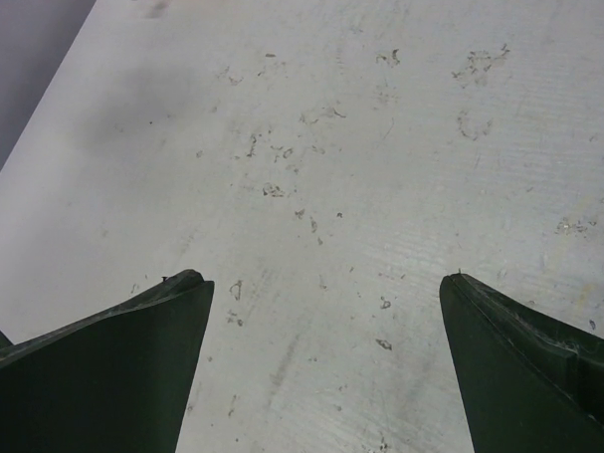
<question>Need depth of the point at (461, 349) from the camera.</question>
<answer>It's 0.126 m away.</answer>
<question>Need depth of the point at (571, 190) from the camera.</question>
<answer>It's 0.222 m away.</answer>
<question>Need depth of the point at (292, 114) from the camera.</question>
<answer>It's 0.353 m away.</answer>
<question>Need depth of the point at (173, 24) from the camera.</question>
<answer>It's 0.503 m away.</answer>
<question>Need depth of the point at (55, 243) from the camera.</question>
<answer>It's 0.476 m away.</answer>
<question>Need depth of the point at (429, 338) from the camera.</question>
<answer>It's 0.236 m away.</answer>
